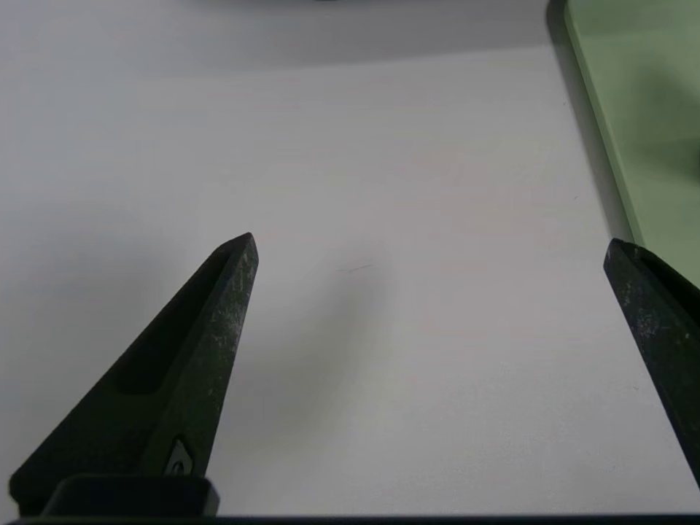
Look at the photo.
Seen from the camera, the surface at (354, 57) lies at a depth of two hundred eighty-six millimetres.
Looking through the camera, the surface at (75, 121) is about two hundred seventy-eight millimetres away.
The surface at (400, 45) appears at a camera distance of two hundred eighty-eight millimetres.
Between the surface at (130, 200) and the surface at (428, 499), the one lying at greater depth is the surface at (130, 200).
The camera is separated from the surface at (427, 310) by two hundred thirty-eight millimetres.
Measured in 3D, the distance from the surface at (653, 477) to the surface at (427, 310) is one hundred thirty-four millimetres.
